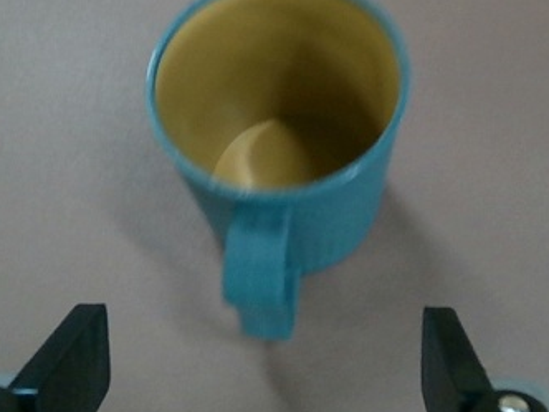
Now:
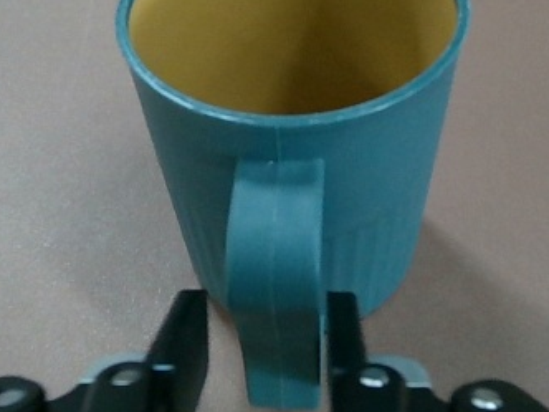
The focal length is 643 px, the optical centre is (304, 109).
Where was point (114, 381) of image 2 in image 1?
on the gripper
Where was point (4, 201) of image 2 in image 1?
[62, 151]
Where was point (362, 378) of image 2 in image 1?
on the gripper
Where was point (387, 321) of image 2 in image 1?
[349, 268]
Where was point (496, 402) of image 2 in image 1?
on the gripper
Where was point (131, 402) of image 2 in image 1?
on the gripper
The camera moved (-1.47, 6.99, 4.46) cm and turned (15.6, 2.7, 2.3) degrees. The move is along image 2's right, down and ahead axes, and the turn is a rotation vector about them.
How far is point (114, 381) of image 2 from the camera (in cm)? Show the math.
Match in image 1: it moves with the camera, so can't triangulate
Depth ≈ 11.6 cm
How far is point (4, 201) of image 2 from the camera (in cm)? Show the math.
Match in image 1: (62, 151)
Lens distortion: small
With the camera's turn undone = (62, 151) rotated by (-15.6, -2.7, -2.3) degrees = (16, 349)
Parallax in y = 349 - 201 = 148 px
Pixels from centre = 349 - 109 = 240 px
Depth = (focal length · move down - pixels from centre · move ahead) / parallax = (643 · 6.99 - 240 · 4.46) / 148 = (4494.57 - 1070.4) / 148 = 3424.17 / 148 = 23.1 cm
